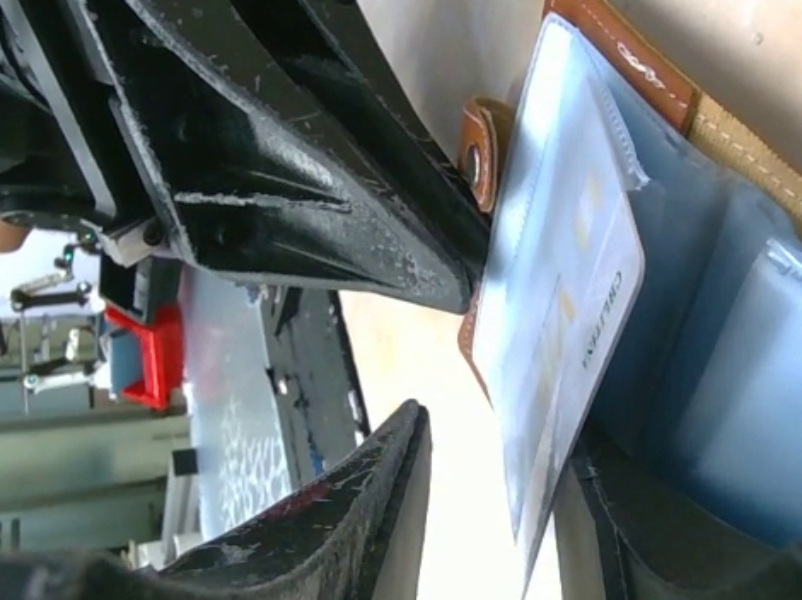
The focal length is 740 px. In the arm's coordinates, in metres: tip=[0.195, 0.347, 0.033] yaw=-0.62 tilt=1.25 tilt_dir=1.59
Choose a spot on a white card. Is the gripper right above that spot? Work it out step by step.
White card: pixel (558, 300)
Spot straight below the gripper: (586, 406)
Offset right in the image ≈ 0.021 m, ignoring height (the point only appears left of the landing spot because of the viewpoint)
Offset up in the image ≈ 0.022 m
Image right, in the arm's axes = (cos(yaw), sin(yaw)) = (cos(-0.62), sin(-0.62)) = (0.814, -0.581)
Image up, in the arm's axes = (-sin(yaw), cos(yaw)) = (0.581, 0.814)
Move = offset right · image right + offset up · image up = 0.021 · (0.814, -0.581) + 0.022 · (0.581, 0.814) = (0.030, 0.006) m
New position = tip + move = (0.195, 0.347) + (0.030, 0.006) = (0.225, 0.353) m
Distance to move = √(0.030² + 0.006²) = 0.031 m
Lined up (within 0.02 m)? 0.031 ≥ 0.02, so no
